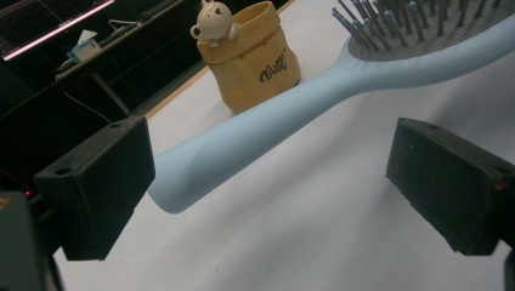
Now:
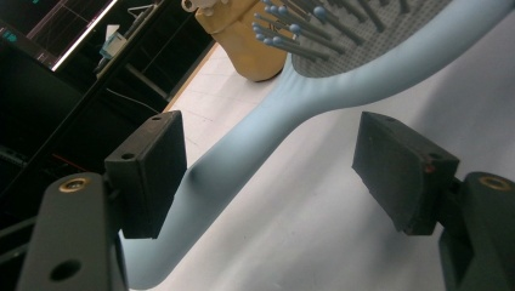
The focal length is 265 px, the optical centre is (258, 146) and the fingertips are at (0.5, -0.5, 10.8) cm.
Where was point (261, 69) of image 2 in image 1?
[249, 104]
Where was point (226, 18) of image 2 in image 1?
[228, 53]
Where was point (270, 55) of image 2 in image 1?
[261, 93]
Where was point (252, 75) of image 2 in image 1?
[237, 108]
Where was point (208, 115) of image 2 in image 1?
[185, 139]
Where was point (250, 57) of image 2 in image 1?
[241, 91]
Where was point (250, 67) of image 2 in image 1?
[238, 100]
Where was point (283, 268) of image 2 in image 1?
out of view
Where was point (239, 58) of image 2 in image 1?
[229, 91]
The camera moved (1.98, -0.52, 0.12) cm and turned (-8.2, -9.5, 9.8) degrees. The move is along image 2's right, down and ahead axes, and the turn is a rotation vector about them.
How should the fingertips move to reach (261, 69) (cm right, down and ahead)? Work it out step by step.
In image 1: (249, 104)
Lens distortion: small
Corrected for the turn = (249, 104) rotated by (8.2, 9.5, -9.8) degrees = (283, 62)
Disparity in x = 283 - 261 = 22 px
Pixels from centre = 283 - 258 = 25 px
Depth = (focal length × move right - pixels from centre × move ahead) / disparity = (265 × 1.98 - 25 × 0.12) / 22 = (524.7 - 3) / 22 = 521.7 / 22 = 23.7 cm
Right of the camera = (x - centre x) × depth / focal length = (261 - 258) × 23.7 / 265 = 0.3 cm
Down from the camera = (y - centre y) × depth / focal length = (69 - 146) × 23.7 / 265 = -6.9 cm
From the fingertips = (right, down, depth) - fingertips = (0.3, -6.9, 23.7) - (0.5, -0.5, 10.8) = (-0.2, -6.4, 12.9) cm
Between the fingers? no
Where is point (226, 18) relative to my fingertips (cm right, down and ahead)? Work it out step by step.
In image 1: (228, 53)
Lens distortion: small
Corrected for the turn = (228, 53) rotated by (8.2, 9.5, -9.8) degrees = (252, 12)
Disparity in x = 252 - 226 = 26 px
Pixels from centre = 252 - 258 = -6 px
Depth = (focal length × move right - pixels from centre × move ahead) / disparity = (265 × 1.98 - (-6) × 0.12) / 26 = (524.7 - (-0.72)) / 26 = 525.42 / 26 = 20.2 cm
Right of the camera = (x - centre x) × depth / focal length = (226 - 258) × 20.2 / 265 = -2.4 cm
Down from the camera = (y - centre y) × depth / focal length = (18 - 146) × 20.2 / 265 = -9.8 cm
From the fingertips = (right, down, depth) - fingertips = (-2.4, -9.8, 20.2) - (0.5, -0.5, 10.8) = (-2.9, -9.3, 9.4) cm
Between the fingers? no
